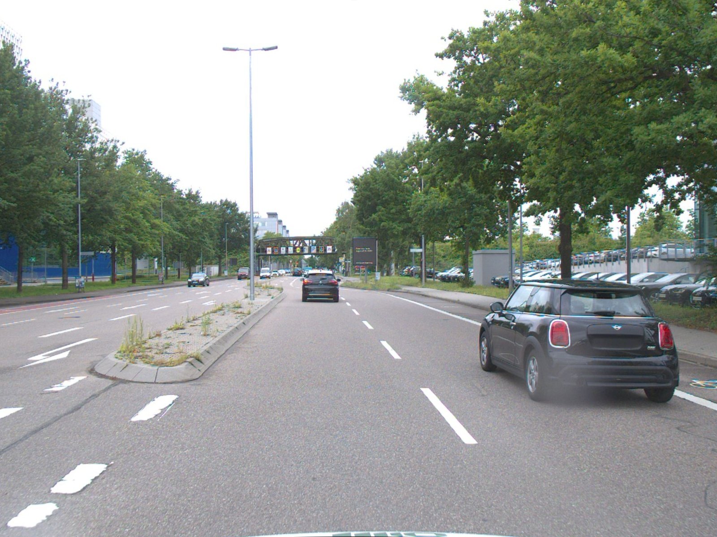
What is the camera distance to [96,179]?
63.3m

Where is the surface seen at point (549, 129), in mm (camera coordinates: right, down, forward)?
(4855, -3375, 18448)

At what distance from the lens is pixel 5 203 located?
38474 mm

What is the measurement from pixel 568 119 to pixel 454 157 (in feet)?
30.5

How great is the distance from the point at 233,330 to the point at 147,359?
16.7 ft

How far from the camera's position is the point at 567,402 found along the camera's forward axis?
8536 mm

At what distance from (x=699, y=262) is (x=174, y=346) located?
1451 cm

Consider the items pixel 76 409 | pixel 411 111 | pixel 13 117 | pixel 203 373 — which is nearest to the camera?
pixel 76 409

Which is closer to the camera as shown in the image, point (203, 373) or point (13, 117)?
point (203, 373)

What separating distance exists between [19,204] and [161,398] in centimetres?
4140

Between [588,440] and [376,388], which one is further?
[376,388]

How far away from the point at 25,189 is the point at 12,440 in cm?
4354

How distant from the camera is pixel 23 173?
43.4m

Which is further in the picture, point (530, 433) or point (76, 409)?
point (76, 409)

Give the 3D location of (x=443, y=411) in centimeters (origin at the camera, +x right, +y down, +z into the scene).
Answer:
(93, 150, 793)

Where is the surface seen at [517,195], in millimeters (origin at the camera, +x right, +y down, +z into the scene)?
(7190, -3167, 32791)

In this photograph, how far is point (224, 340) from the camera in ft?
45.4

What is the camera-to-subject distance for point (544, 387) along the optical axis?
8.40 meters

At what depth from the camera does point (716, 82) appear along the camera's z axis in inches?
573

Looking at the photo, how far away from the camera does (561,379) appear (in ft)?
26.0

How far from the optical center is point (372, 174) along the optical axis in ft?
232

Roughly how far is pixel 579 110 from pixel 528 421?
1272cm

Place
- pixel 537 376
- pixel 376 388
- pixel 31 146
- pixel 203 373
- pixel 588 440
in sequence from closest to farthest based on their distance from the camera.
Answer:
pixel 588 440, pixel 537 376, pixel 376 388, pixel 203 373, pixel 31 146
